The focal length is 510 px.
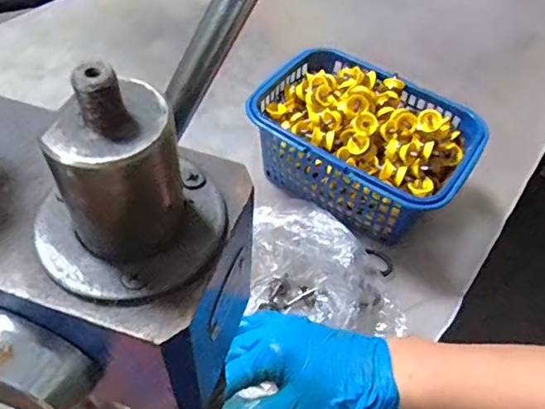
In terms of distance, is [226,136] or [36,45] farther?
[36,45]

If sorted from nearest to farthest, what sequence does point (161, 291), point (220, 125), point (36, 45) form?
point (161, 291), point (220, 125), point (36, 45)

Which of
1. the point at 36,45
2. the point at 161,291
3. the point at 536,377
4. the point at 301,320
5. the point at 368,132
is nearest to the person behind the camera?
the point at 161,291

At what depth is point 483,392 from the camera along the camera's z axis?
0.327 metres

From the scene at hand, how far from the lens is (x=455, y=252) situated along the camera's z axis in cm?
60.8

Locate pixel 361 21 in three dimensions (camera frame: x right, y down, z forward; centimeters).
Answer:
(16.3, -33.5, 92.6)

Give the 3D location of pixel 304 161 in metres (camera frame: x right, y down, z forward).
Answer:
(0.035, -0.047, 0.549)

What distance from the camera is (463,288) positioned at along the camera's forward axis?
1.893 feet

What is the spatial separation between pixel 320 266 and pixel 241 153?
0.278 meters

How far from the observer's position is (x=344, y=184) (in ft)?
1.775

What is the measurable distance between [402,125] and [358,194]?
0.291 feet

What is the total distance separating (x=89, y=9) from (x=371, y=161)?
590 mm

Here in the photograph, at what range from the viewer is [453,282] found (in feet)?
1.897

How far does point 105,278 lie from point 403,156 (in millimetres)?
441

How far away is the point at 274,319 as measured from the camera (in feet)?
1.226

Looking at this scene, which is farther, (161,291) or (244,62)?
(244,62)

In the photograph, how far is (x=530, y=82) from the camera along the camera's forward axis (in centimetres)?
82.1

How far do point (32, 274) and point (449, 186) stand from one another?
1.410 feet

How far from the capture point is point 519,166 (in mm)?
797

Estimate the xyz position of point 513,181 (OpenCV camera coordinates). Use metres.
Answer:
(0.387, -0.036, 0.809)

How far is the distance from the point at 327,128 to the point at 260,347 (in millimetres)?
295

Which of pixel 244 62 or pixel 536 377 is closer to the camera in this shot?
pixel 536 377

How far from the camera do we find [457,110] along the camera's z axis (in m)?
0.583
